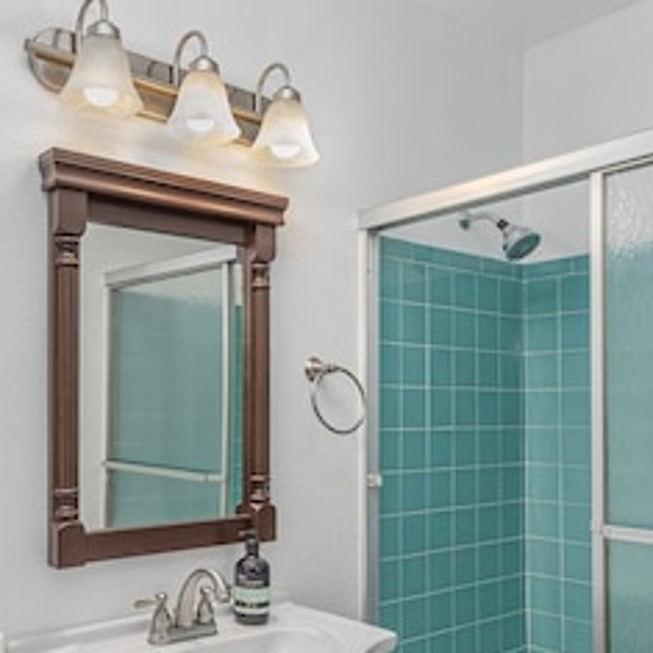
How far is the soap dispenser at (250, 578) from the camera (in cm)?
174.6
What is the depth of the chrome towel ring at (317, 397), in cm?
203.5
